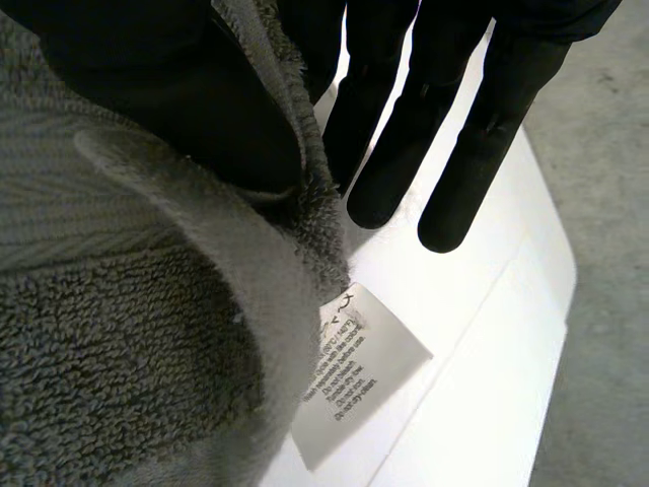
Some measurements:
Which sits closer to the camera, the spot at pixel (641, 287) or the spot at pixel (647, 101), in this frame? Tell me briefly.
Should be the spot at pixel (647, 101).

How far away from the viewer does the spot at pixel (501, 347) sit? Tell me briefly.
31.8 centimeters from the camera.

Depth reading at the spot at pixel (517, 185)? Tell me briefly.
Around 46.6 centimeters.

The spot at pixel (567, 107) further away than the spot at pixel (502, 180)?
Yes.

What depth does the camera see the spot at pixel (607, 186) at? Tell me briefly.
Somewhere near 53.1 centimeters.

